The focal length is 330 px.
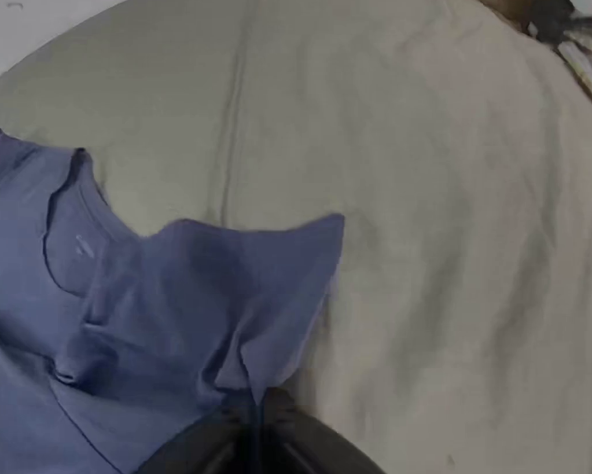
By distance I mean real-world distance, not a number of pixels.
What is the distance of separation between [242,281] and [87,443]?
0.449ft

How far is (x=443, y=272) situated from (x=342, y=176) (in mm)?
92

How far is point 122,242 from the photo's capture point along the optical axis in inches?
8.29

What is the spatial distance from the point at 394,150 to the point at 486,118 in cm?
9.7

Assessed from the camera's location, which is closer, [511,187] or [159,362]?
[159,362]

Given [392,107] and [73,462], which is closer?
[73,462]

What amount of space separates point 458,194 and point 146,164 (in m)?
0.244

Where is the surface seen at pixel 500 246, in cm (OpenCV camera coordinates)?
(12.9, 0.4, 18.4)

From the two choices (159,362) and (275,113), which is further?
(275,113)

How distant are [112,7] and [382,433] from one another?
3.317 ft

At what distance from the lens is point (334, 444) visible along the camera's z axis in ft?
0.235

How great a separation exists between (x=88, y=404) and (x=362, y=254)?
0.188m

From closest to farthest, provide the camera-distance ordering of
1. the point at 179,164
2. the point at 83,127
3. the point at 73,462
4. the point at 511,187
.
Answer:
the point at 73,462 → the point at 511,187 → the point at 179,164 → the point at 83,127

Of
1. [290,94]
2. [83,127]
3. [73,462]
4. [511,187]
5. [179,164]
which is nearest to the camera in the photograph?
[73,462]

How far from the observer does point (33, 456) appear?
0.131m

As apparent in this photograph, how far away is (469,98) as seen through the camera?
0.836 feet

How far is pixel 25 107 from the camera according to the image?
15.92 inches

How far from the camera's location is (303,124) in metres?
0.254

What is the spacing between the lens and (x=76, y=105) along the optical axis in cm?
35.0

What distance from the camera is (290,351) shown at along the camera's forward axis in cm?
16.3

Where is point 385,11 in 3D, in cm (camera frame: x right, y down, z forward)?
(12.4, -29.3, 35.8)

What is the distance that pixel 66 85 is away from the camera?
400 mm

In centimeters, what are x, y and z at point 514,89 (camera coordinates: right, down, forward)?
(21.6, -14.4, 25.9)
